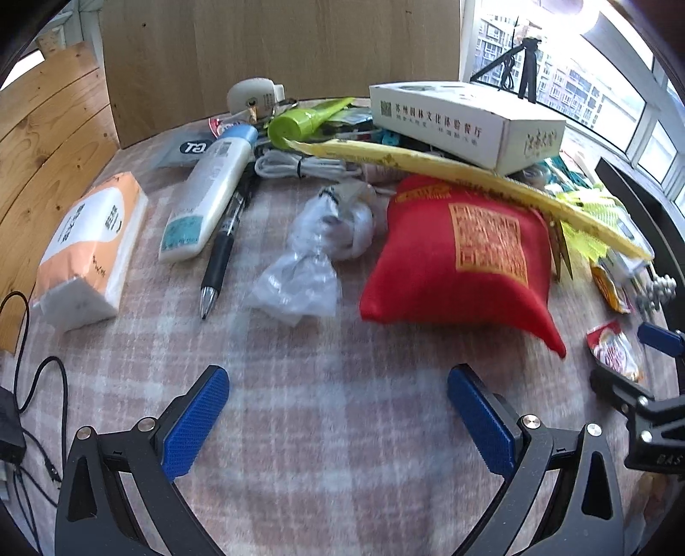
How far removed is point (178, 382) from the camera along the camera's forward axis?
10.9 cm

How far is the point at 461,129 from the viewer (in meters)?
0.11

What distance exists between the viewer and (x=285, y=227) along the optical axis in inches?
6.33

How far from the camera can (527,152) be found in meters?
0.11

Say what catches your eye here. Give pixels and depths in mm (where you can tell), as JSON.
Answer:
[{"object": "black pen", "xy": [223, 252], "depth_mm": 141}, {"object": "wooden back panel", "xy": [278, 51]}, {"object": "long yellow stick", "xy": [428, 163], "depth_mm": 110}, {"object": "crumpled clear bag", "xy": [300, 278]}, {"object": "tissue pack", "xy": [88, 252]}, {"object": "white tube", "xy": [210, 193], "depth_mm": 146}]

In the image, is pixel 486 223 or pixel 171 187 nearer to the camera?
pixel 486 223

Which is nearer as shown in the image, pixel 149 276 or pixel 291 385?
pixel 291 385

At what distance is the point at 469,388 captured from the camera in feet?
0.29

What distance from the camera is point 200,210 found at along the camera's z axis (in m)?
0.14

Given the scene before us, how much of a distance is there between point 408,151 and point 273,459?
155mm

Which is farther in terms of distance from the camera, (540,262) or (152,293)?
(152,293)

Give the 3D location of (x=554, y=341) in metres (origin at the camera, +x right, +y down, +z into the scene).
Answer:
(0.097, 0.023, 0.087)

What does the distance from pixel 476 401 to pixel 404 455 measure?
0.128 feet

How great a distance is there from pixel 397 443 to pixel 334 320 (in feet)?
0.21

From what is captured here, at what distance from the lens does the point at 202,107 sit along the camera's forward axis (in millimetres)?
273

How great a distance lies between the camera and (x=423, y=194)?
11.8 centimetres

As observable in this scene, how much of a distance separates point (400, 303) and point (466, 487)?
3.60 inches

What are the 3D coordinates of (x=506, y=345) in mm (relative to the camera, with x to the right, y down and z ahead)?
(90, 29, 117)
